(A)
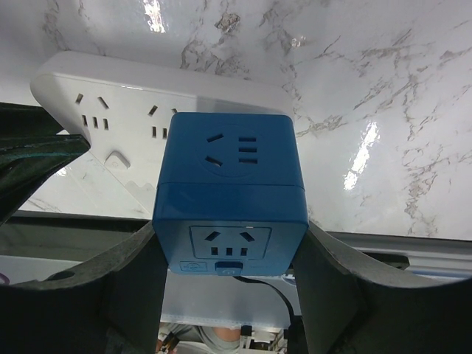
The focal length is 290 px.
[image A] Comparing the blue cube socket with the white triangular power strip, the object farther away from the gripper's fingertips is the white triangular power strip.
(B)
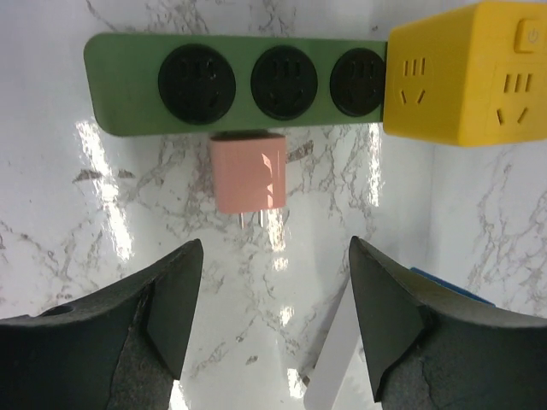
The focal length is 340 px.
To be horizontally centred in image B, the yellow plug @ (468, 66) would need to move left.
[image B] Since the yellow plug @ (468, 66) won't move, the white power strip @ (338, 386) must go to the right in the image to meet it.
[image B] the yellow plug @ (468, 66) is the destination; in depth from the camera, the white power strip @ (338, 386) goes closer
